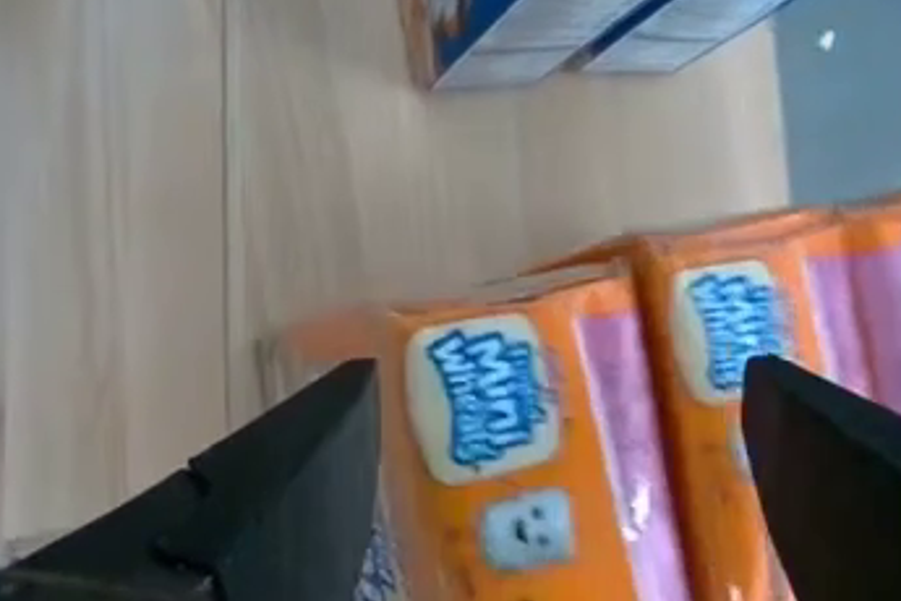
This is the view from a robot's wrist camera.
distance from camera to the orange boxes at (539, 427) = 12.4 centimeters
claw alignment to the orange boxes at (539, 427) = left 0.4 centimeters, then down 1.3 centimeters
